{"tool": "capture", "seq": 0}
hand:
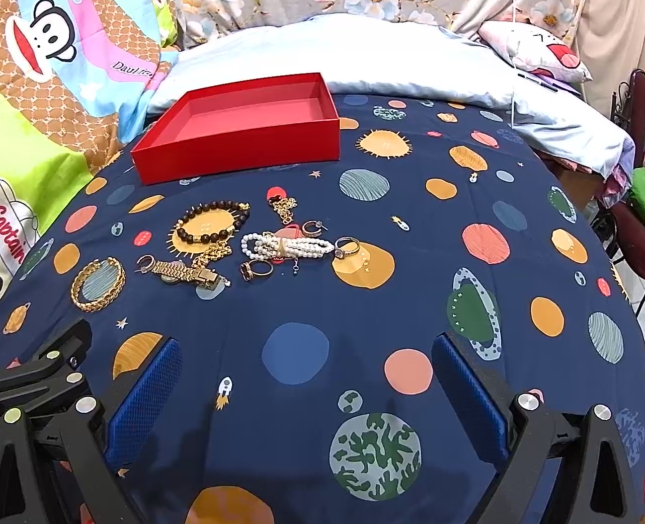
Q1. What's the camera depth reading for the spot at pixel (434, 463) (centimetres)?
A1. 13.4

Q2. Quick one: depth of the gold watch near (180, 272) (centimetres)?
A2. 22.6

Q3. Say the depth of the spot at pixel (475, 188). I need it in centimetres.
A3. 29.8

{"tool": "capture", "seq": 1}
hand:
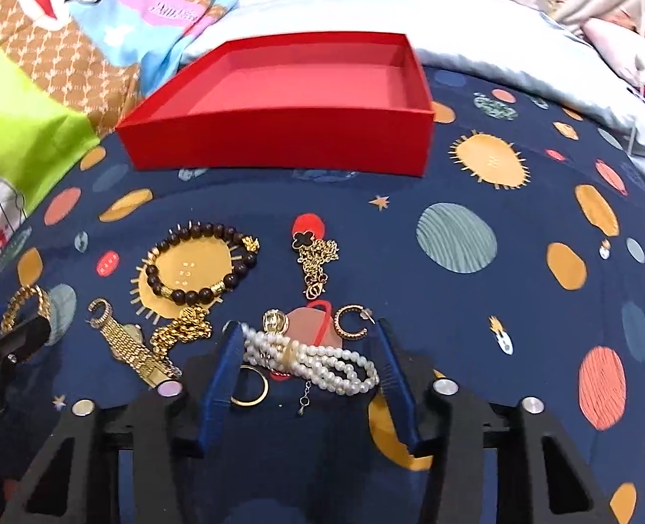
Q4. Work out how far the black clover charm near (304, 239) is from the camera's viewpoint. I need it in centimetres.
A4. 17.3

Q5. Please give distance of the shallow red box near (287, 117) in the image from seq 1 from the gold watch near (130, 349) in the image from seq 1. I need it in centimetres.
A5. 16.1

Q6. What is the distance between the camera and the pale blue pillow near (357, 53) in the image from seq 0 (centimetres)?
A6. 63.5

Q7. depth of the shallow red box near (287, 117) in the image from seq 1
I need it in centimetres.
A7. 17.3

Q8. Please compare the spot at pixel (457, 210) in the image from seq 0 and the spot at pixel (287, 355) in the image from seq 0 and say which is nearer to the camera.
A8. spot at pixel (287, 355) in the image from seq 0

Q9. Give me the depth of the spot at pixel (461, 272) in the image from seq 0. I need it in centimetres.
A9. 22.3

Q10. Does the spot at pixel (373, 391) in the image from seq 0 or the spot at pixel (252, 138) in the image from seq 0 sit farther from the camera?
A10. spot at pixel (252, 138) in the image from seq 0

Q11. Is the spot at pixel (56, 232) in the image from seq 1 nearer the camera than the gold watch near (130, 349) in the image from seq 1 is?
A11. no

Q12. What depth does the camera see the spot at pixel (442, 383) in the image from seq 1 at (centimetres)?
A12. 7.6

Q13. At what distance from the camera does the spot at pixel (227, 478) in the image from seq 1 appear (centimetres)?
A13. 10.3

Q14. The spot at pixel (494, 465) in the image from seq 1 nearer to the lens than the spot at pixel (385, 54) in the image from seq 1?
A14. yes

